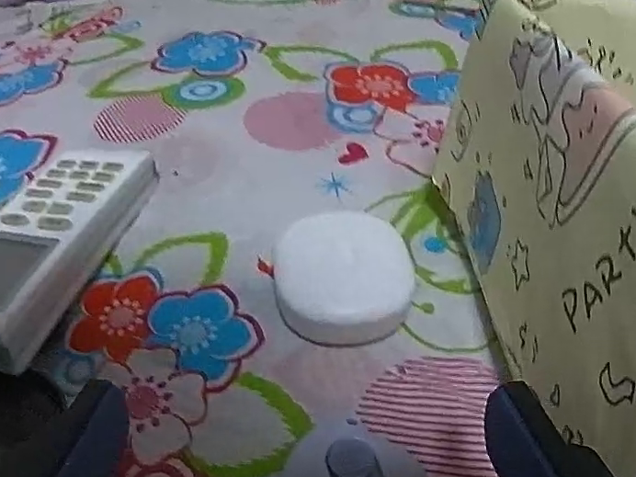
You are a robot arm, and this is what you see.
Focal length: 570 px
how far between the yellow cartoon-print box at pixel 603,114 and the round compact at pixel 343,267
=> ~10 centimetres
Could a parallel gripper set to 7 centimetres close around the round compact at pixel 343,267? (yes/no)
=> yes
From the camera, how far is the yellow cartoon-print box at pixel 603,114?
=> ~10 centimetres
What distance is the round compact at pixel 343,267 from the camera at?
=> ~18 centimetres
